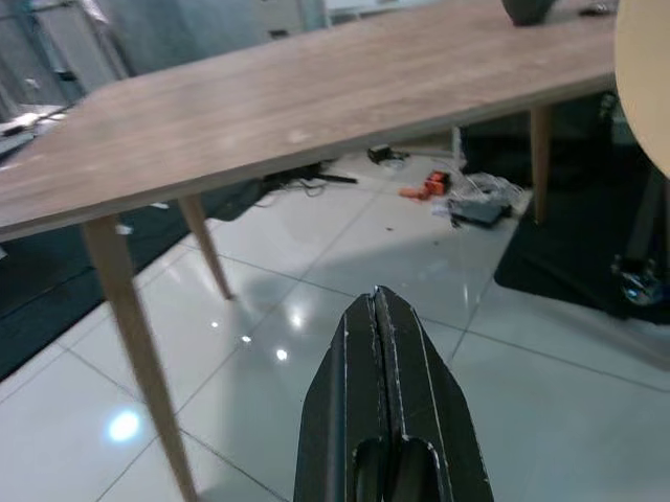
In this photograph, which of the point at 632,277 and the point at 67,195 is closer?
the point at 67,195

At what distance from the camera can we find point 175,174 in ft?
1.515

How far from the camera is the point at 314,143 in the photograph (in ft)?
1.474

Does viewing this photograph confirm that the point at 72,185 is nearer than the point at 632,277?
Yes

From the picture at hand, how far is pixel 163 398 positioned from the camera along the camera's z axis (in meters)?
0.713

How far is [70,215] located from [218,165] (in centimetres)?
17.5

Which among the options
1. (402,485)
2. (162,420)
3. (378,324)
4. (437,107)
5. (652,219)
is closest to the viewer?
(402,485)

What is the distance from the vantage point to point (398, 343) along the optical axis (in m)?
0.082

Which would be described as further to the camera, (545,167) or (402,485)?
(545,167)

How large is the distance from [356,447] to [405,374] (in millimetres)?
16

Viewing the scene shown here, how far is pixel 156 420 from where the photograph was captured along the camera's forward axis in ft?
2.362

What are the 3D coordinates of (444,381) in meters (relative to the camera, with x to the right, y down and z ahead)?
(0.019, 0.024, 0.077)

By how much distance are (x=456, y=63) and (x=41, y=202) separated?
0.544 metres

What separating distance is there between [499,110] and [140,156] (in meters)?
0.426

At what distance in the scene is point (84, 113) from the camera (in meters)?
0.804

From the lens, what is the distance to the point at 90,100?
874mm

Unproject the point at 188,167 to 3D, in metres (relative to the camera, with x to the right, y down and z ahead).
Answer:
(-0.163, -0.089, 0.466)

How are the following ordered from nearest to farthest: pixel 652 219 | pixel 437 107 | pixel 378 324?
pixel 378 324, pixel 437 107, pixel 652 219

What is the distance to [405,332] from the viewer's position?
86mm

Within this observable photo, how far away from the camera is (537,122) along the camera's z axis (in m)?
1.131

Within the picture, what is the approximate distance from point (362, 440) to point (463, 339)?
1078 millimetres

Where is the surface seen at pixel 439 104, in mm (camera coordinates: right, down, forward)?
(111, -161, 471)
